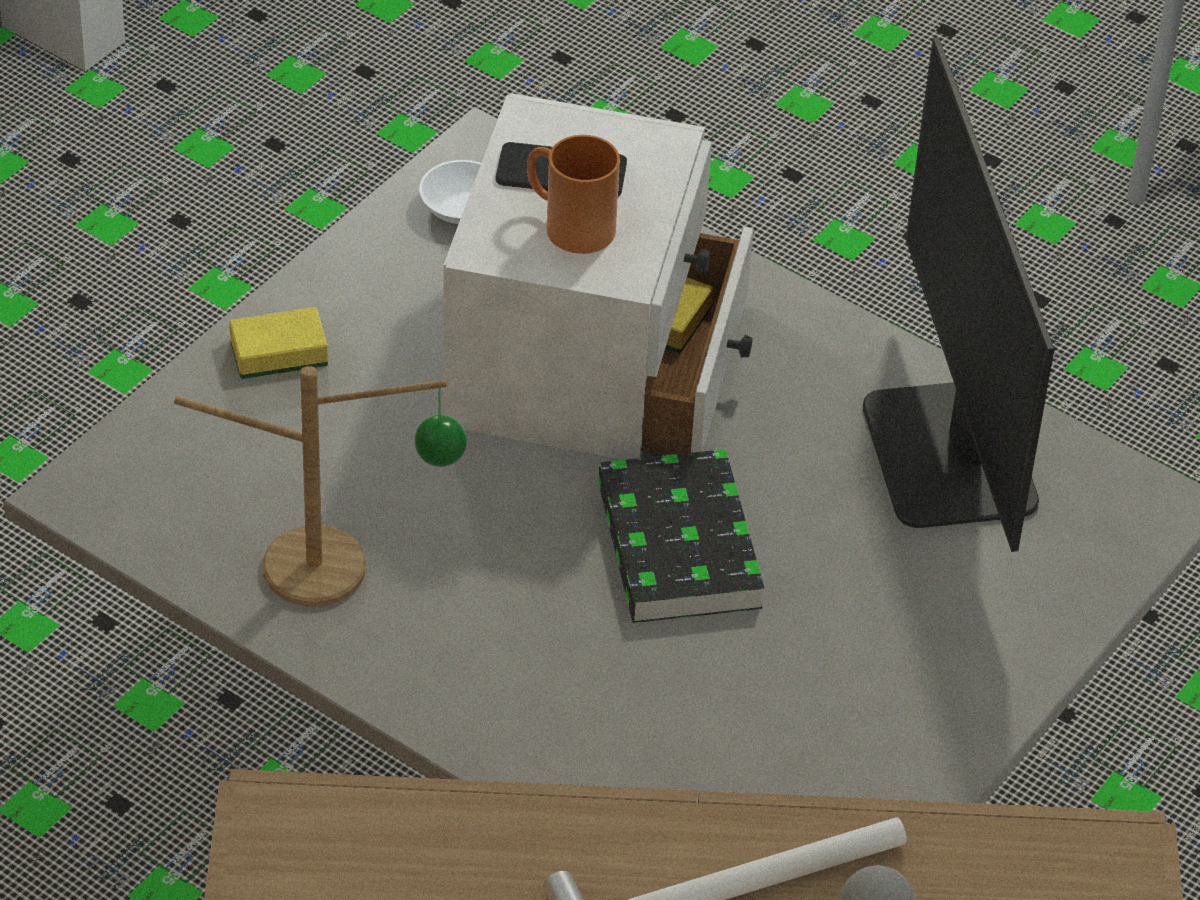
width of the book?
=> Approx. 0.16 m.
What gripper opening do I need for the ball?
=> Approx. 0.06 m.
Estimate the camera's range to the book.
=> Approx. 4.09 m.
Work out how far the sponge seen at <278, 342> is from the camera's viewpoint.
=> Approx. 4.28 m.
